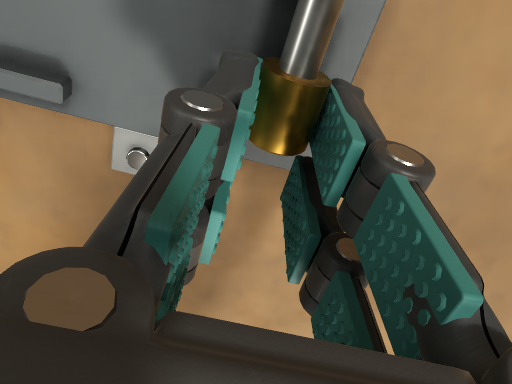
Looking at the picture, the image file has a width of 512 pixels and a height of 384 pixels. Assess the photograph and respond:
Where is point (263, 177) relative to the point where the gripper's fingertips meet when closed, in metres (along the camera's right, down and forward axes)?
(-0.002, 0.004, 0.051)

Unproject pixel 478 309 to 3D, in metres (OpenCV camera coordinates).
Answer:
(0.034, 0.018, 0.061)

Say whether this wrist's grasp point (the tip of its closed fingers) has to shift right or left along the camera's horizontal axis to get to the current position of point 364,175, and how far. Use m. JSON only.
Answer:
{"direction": "right", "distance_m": 0.020}

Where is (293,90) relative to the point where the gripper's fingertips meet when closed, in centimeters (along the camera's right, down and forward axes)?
(0.5, -1.8, -1.5)

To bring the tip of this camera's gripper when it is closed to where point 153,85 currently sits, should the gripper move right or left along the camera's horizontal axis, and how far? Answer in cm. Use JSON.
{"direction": "left", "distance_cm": 4.5}

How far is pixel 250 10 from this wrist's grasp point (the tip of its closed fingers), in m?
0.053

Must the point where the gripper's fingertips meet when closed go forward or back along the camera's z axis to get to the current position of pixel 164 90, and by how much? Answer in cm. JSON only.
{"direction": "forward", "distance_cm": 2.6}

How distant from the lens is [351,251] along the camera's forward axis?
0.106 metres

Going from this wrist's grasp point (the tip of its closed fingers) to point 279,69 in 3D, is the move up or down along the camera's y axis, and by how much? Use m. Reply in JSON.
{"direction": "up", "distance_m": 0.026}

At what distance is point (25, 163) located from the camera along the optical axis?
18.0 cm

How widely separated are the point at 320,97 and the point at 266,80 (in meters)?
0.017

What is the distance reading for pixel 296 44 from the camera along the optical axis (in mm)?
112

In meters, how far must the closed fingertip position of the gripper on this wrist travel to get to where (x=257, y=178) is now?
0.052

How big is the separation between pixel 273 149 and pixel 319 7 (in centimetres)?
4.2

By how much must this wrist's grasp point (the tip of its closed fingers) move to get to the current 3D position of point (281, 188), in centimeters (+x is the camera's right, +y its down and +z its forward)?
(0.6, 0.9, 5.4)

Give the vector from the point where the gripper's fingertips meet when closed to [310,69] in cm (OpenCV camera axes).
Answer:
(1.0, -2.5, -1.3)

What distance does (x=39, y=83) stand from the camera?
0.144 m

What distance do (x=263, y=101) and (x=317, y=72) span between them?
0.018 metres

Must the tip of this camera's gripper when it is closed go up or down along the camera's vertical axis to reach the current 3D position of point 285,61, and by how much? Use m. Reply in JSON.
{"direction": "up", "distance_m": 0.027}

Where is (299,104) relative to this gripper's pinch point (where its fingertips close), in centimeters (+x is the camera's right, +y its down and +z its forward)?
(0.7, -1.5, -1.2)
